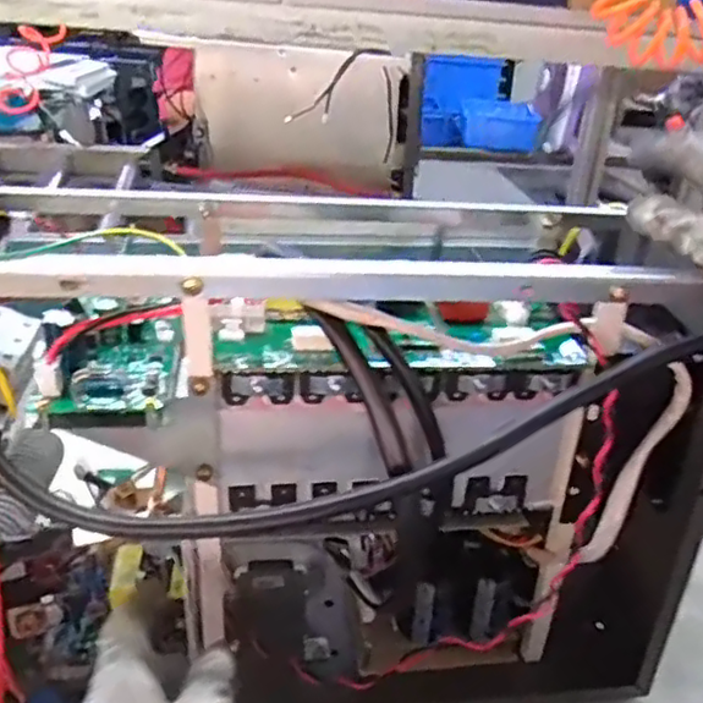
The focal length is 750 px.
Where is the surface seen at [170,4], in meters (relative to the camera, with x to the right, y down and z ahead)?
(-0.193, -0.375, 0.847)

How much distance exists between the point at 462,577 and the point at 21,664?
29.3cm

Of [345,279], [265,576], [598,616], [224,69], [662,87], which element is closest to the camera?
[345,279]

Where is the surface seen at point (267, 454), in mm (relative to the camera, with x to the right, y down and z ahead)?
(-47, 59, 432)

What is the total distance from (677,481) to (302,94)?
50.14 inches

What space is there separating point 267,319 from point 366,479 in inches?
4.23

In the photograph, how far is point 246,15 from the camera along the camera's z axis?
0.857 meters

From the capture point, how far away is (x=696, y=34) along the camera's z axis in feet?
2.603

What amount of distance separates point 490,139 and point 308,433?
5.818ft

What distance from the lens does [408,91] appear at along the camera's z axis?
56.07 inches

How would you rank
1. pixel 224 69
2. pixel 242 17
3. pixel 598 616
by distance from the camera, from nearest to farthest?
pixel 598 616 < pixel 242 17 < pixel 224 69

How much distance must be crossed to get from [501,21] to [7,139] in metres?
1.439

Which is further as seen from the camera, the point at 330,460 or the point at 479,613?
the point at 479,613

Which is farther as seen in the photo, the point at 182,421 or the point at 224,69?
the point at 224,69

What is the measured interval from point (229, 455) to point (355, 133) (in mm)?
1185

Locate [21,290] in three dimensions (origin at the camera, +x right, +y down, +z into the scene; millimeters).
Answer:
(-150, -27, 361)

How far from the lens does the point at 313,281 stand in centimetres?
37.5

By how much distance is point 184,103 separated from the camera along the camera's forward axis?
1.643 meters

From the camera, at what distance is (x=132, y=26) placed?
2.809 feet

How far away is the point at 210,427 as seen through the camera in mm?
411

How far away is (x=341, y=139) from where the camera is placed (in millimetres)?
1523

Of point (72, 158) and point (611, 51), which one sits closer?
point (611, 51)

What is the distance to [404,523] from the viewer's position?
0.385m
